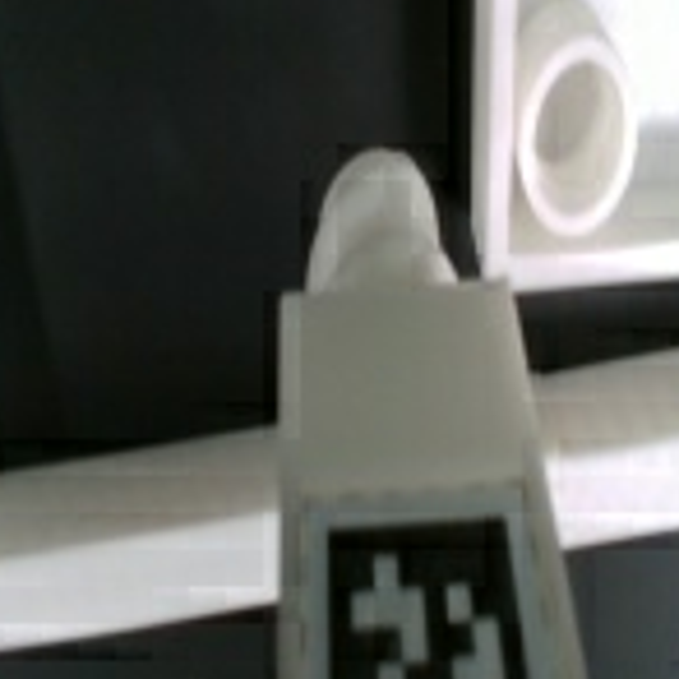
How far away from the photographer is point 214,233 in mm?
245

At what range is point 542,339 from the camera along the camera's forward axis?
10.10 inches

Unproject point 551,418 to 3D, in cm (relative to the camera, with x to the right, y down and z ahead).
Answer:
(7.4, 1.5, 25.0)

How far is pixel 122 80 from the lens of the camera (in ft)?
0.758

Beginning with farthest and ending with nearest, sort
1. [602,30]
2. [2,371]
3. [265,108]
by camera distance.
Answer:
[2,371], [265,108], [602,30]

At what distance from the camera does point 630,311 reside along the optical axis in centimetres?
25.2

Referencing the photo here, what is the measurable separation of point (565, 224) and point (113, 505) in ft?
0.513

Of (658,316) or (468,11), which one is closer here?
(468,11)

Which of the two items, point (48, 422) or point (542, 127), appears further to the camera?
point (48, 422)

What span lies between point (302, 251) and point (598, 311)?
10.4 centimetres

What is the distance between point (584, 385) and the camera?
0.837 ft

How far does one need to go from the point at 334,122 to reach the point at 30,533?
126mm

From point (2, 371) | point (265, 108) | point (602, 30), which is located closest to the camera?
point (602, 30)

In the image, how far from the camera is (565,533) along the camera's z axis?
24.7 cm

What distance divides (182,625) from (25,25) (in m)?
0.136

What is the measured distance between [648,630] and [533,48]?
152 millimetres

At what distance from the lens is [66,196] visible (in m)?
0.242

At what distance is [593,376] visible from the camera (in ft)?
0.842

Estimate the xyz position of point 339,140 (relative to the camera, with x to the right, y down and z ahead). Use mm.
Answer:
(0, -36, 236)

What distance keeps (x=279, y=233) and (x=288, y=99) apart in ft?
0.086

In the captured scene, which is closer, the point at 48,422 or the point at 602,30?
the point at 602,30

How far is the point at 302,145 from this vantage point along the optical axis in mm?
237

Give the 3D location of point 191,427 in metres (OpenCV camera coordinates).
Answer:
(-0.053, 0.018, 0.264)
